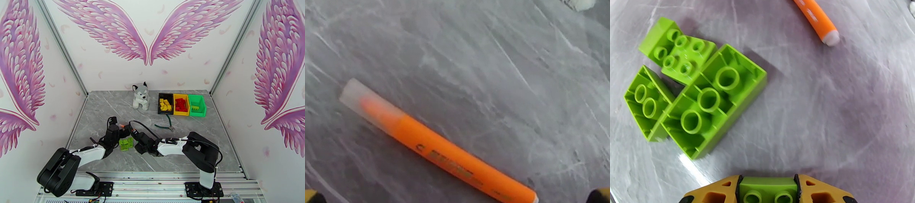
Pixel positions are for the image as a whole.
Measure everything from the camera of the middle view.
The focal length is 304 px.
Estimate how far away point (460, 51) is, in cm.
21.2
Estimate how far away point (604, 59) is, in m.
0.283
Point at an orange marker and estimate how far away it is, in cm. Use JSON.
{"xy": [439, 157], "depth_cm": 15.8}
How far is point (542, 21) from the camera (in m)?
0.265
